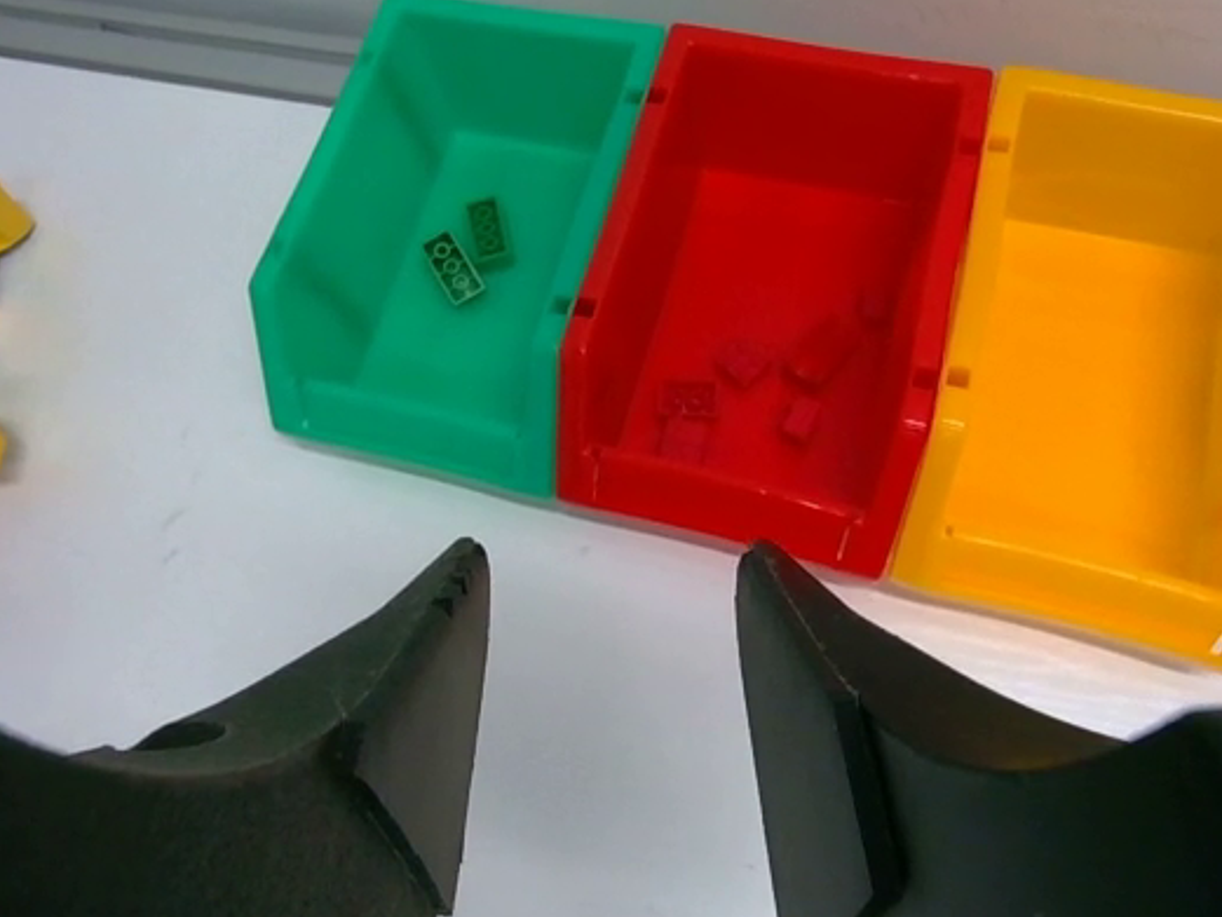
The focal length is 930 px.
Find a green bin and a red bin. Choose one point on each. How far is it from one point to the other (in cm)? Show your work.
Green bin: at (331, 320), depth ≈ 37.1 cm
Red bin: at (730, 496), depth ≈ 32.1 cm
Gap across the image ≈ 16.9 cm
Depth gap = 37.1 - 32.1 = 5.0 cm
Straight-line distance = √(gap across the image² + depth gap²) = √(16.9² + 5.0²) = 17.6 cm
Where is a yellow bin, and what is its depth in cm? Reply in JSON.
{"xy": [1082, 578], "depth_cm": 29.4}
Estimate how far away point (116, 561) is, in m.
0.389
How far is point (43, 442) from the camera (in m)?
0.415
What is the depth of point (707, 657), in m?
0.342
